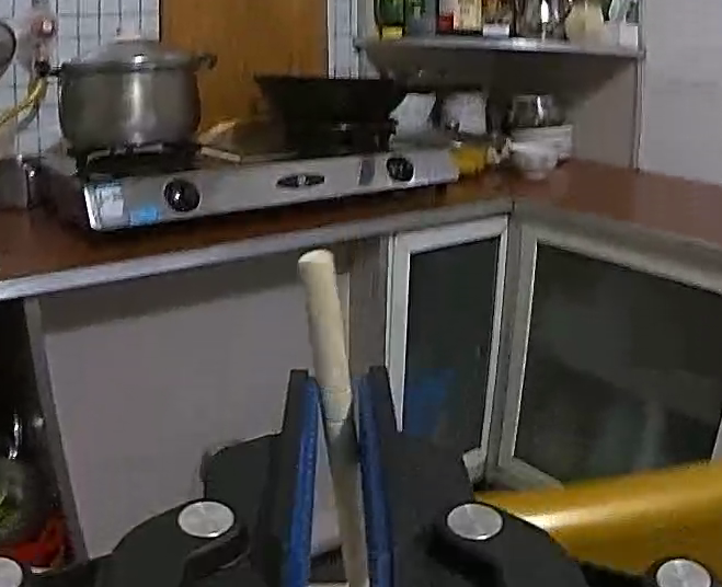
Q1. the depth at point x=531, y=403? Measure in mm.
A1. approximately 1397 mm

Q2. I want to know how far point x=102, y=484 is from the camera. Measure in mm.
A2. approximately 981 mm

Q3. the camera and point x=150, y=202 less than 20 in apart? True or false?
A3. false

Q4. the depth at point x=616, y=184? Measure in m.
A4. approximately 1.451 m

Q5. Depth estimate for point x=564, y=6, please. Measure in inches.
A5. approximately 58.5 in

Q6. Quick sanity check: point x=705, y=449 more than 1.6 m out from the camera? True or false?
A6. false

